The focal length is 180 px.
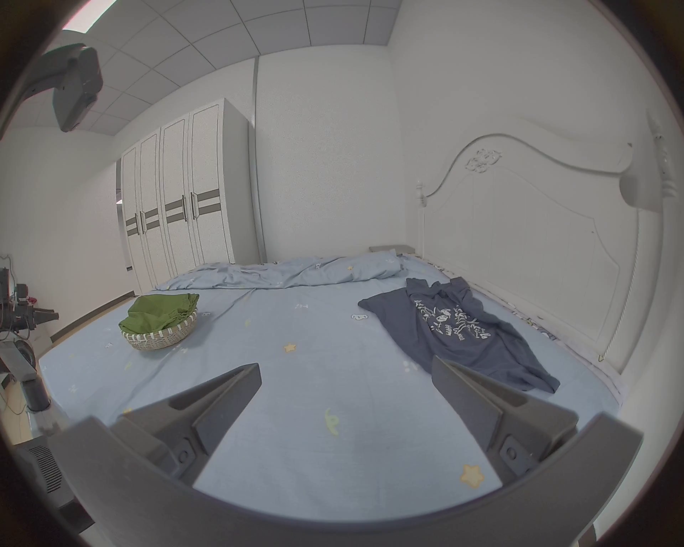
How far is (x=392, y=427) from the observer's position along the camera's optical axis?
0.23 meters

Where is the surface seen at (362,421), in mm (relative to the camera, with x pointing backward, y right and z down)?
(-246, 34, 236)

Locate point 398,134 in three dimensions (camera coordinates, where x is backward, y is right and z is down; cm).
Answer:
(-159.4, 59.5, -145.9)

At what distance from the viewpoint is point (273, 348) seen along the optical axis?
44.5cm

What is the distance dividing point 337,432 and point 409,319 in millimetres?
362

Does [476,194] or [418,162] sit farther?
[418,162]

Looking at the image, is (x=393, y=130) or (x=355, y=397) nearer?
(x=355, y=397)

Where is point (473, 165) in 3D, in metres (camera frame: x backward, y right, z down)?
(-0.633, 0.584, -0.480)

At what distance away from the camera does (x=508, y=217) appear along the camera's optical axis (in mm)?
503

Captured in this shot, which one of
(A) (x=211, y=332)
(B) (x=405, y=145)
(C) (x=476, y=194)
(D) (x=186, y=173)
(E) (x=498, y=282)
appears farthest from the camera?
(B) (x=405, y=145)

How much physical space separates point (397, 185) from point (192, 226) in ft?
6.61

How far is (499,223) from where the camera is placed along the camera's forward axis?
1.808 ft

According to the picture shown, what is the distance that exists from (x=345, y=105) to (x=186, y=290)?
216.9 centimetres

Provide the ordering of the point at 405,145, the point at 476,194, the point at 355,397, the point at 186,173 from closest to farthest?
the point at 355,397, the point at 476,194, the point at 186,173, the point at 405,145

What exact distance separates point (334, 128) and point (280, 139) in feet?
1.86

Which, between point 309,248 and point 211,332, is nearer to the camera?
point 211,332

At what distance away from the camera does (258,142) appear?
160.8cm

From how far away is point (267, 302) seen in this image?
0.72 meters

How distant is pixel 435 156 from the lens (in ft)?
3.24

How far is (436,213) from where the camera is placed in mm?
1042

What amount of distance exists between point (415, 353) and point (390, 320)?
147 mm

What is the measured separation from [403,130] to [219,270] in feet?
6.62

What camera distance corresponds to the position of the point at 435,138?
932 mm
